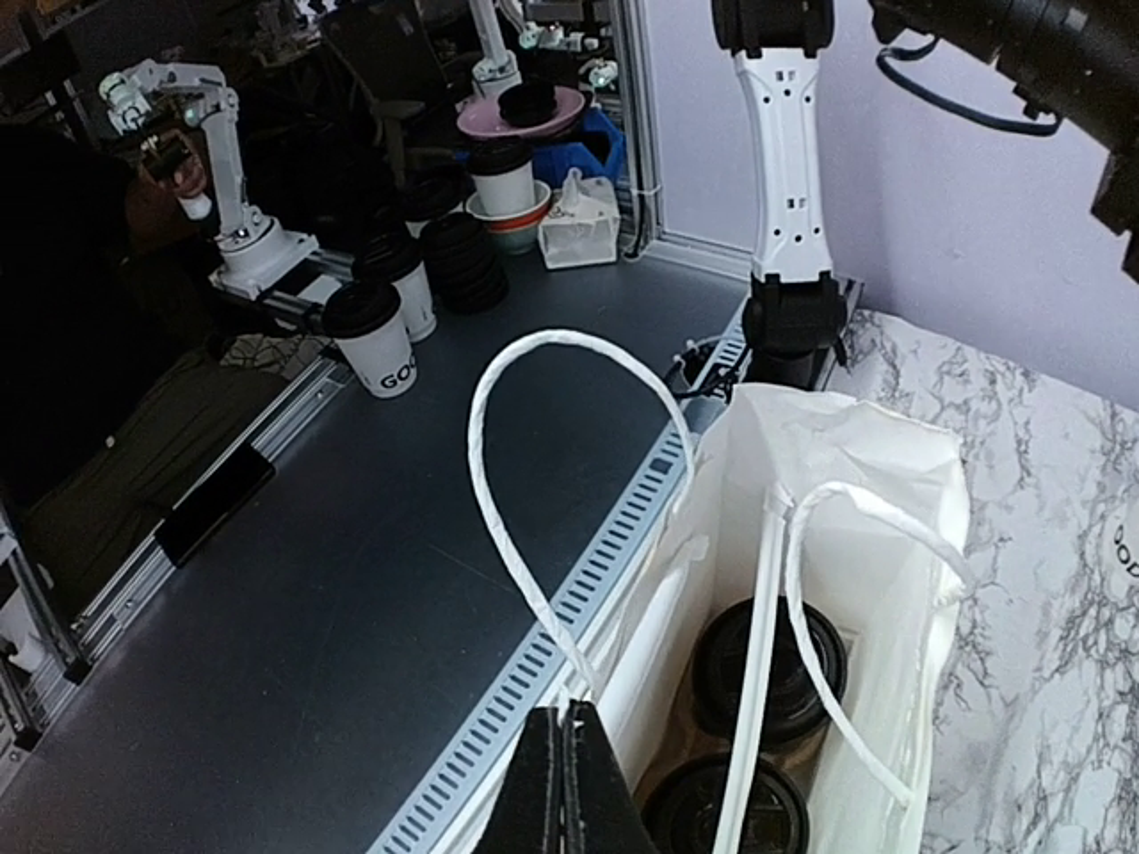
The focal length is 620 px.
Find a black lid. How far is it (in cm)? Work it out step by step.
Position in the image: (362, 306)
Endpoints: (322, 324), (398, 293)
Apparent span = sqrt((398 - 322)^2 + (324 - 293)^2) = 82 px
Physical span ≈ 8.7 cm
Depth = focal length * physical span / apparent span = 620 * 8.7 / 82 = 65.8 cm
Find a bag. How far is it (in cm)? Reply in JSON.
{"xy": [872, 538], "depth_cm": 28.0}
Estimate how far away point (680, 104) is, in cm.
66.1
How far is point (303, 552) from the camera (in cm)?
56.0
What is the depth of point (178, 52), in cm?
223.0
